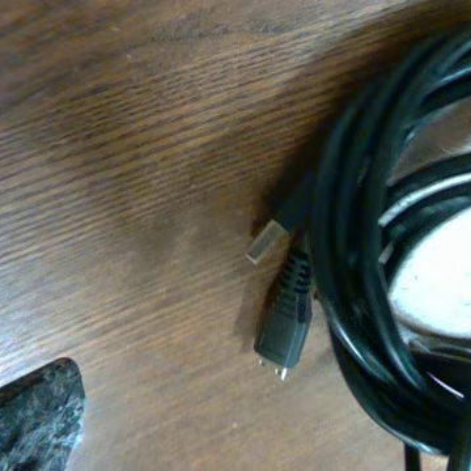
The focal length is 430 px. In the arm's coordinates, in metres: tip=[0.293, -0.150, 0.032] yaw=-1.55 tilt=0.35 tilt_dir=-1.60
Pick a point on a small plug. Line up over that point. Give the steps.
Small plug: at (284, 329)
Spot straight below the gripper: (241, 280)
Offset right in the image ≈ 0.010 m
Offset up in the image ≈ -0.014 m
Image right, in the arm's axes = (cos(yaw), sin(yaw)) = (cos(-1.55), sin(-1.55)) = (0.021, -1.000)
Image up, in the arm's axes = (-sin(yaw), cos(yaw)) = (1.000, 0.021)
Move = offset right · image right + offset up · image up = 0.010 · (0.021, -1.000) + (-0.014) · (1.000, 0.021) = (-0.014, -0.010) m
Target = tip + move = (0.293, -0.150) + (-0.014, -0.010) = (0.279, -0.160) m
Length of the move = √((-0.014)² + (-0.010)²) = 0.017 m
Lined up to begin with (within 0.02 m)? 0.017 < 0.02, so yes
